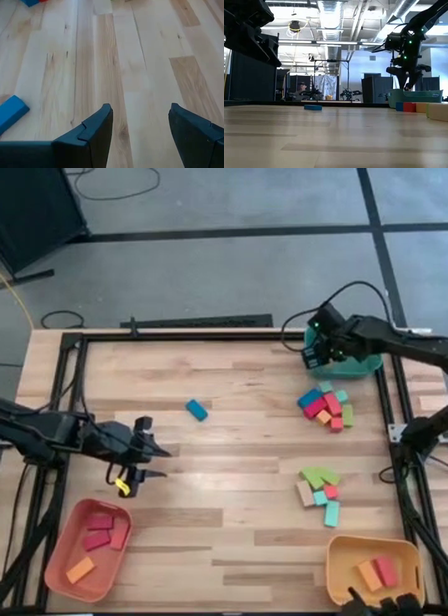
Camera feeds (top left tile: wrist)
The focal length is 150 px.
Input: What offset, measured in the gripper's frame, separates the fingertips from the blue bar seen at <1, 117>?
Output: The fingertips need to go 18.3 cm left, 5.7 cm down and 8.2 cm forward.
